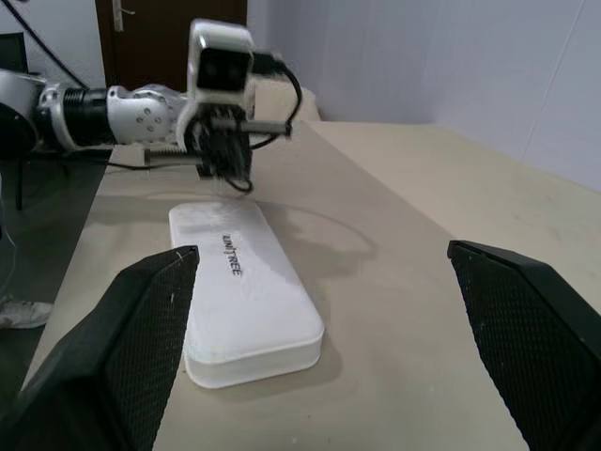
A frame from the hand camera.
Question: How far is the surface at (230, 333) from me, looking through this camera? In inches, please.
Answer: 9.3 in

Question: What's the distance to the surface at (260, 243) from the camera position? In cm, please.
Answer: 33.5 cm

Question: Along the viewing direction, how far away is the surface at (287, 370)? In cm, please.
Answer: 23.7 cm

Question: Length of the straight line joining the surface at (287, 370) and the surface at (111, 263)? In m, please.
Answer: 0.190 m

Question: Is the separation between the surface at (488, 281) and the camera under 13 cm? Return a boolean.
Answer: true

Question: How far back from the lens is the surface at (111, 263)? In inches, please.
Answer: 12.8 in

